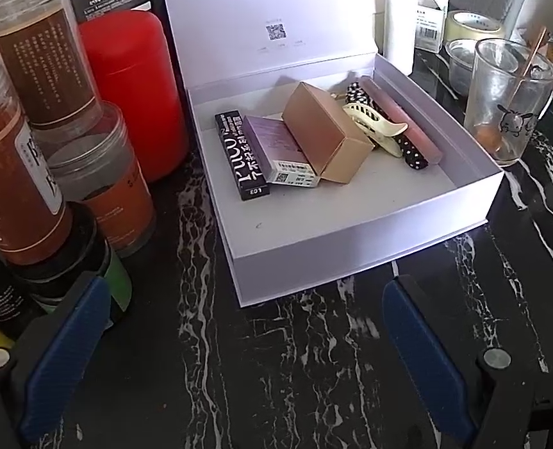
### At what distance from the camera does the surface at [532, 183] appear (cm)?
Around 33.7 cm.

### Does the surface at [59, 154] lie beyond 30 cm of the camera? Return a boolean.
false

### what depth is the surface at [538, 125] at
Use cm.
Somewhere near 39.4 cm.

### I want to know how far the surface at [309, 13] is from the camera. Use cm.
I'd estimate 39.5 cm.

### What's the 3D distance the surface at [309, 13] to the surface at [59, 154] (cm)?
Somewhere around 31.3 cm.

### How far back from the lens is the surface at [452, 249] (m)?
Close to 0.298 m.

